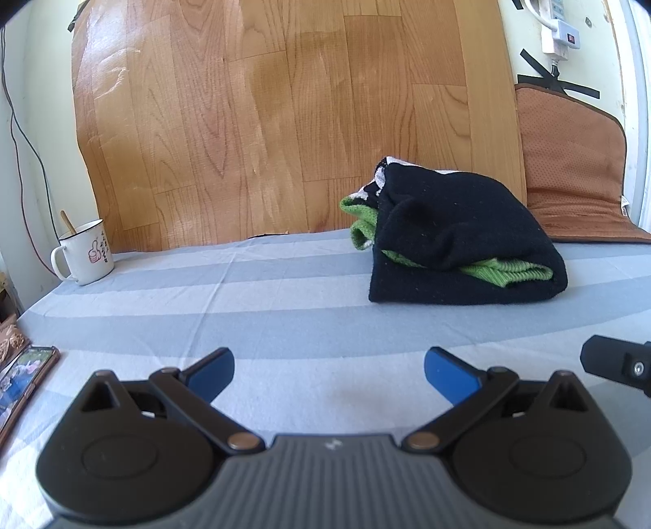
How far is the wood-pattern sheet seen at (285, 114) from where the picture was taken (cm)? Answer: It's about 38.8 cm away.
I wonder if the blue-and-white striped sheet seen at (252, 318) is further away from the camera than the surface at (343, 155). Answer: No.
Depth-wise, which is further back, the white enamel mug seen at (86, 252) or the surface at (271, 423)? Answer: It's the white enamel mug seen at (86, 252).
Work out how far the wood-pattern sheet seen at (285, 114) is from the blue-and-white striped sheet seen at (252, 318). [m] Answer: Best guess: 0.303 m.
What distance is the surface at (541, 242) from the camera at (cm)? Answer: 21.2 cm.
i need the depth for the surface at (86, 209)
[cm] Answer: It's about 43.5 cm away.
